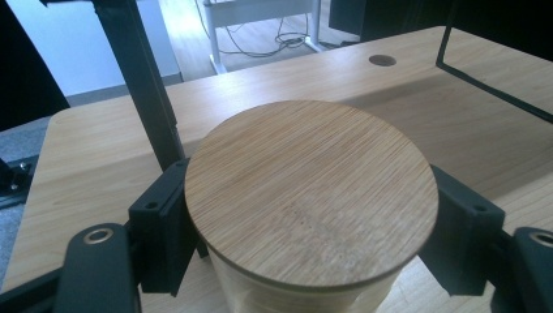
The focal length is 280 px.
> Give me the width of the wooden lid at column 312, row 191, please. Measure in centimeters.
around 5.4 cm
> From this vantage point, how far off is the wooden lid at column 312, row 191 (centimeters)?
around 6.1 cm
